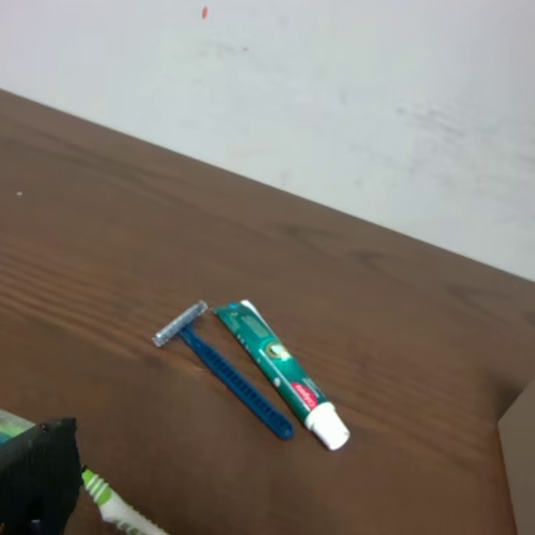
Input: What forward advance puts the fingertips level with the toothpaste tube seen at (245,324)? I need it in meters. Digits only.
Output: 0.235
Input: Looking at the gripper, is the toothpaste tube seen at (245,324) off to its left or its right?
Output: left
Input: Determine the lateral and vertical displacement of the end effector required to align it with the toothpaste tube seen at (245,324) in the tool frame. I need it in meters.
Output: left 0.042, then down 0.124
